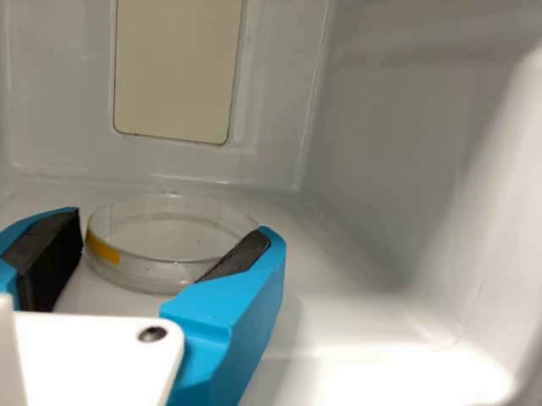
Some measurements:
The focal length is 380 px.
In three-dimensional space, how far apart are the spot at (7, 104) and the spot at (356, 194)?
Answer: 280 millimeters or so.
In three-dimensional space, how far apart are the spot at (397, 57) and the spot at (457, 85)?
Answer: 63 millimeters or so.
In three-dimensional space, how far apart are the spot at (234, 183) and the spot at (197, 69)?
Answer: 102 millimeters or so.
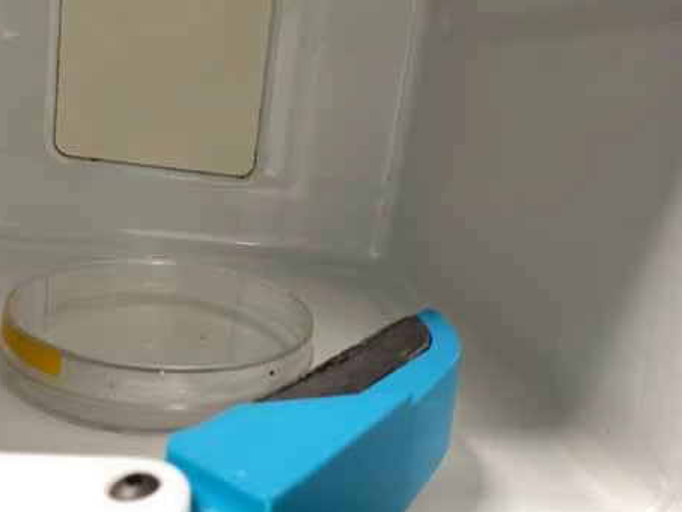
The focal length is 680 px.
In three-dimensional space, how far apart are the spot at (6, 196) and the spot at (353, 158)?
Answer: 169 millimeters or so.
In three-dimensional space, how far apart are the spot at (179, 101) and the spot at (181, 107)?
Answer: 3 millimeters or so.
In three-dimensional space, how far apart are the spot at (666, 151) and the spot at (661, 341)?
Answer: 50 millimeters or so.
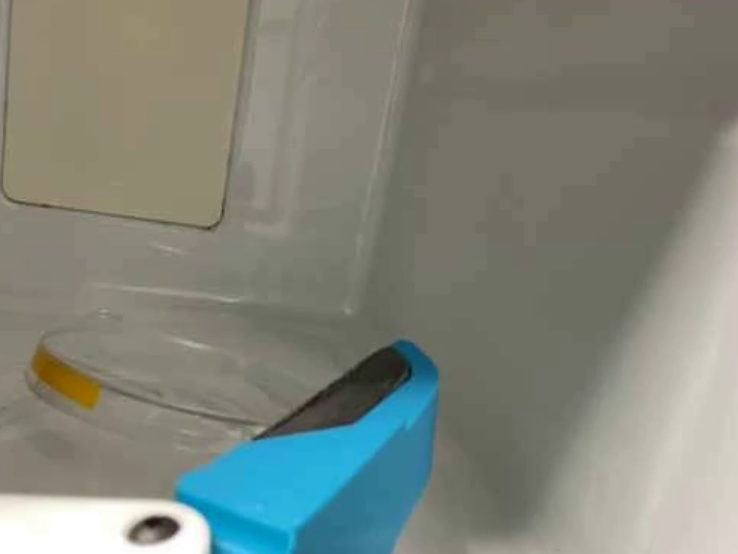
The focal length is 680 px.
In three-dimensional space, how far apart are the pale panel located at (129, 73) and the spot at (131, 151)?
Answer: 33 millimeters or so.
In three-dimensional space, how far apart are the spot at (152, 192) and the spot at (220, 163)?
Answer: 34 millimeters or so.
In three-dimensional space, how far apart are the spot at (712, 144) and the spot at (576, 327)?
Answer: 62 millimeters or so.
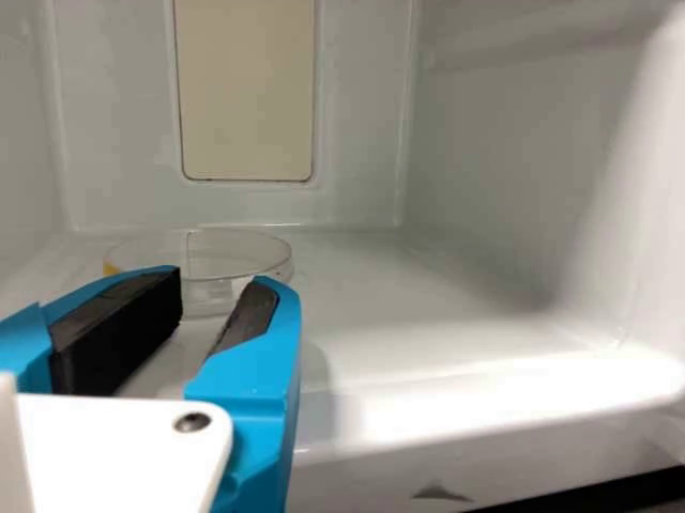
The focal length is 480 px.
In three-dimensional space, how far apart are the spot at (503, 80) and the spot at (610, 241)?
Answer: 112 millimeters or so.
In three-dimensional space, how far apart are the spot at (562, 34) and the spot at (456, 138)?
Answer: 100 millimeters or so.
In three-dimensional space, how far apart are the spot at (536, 44) and the spot at (309, 220)?
Answer: 191 millimeters or so.
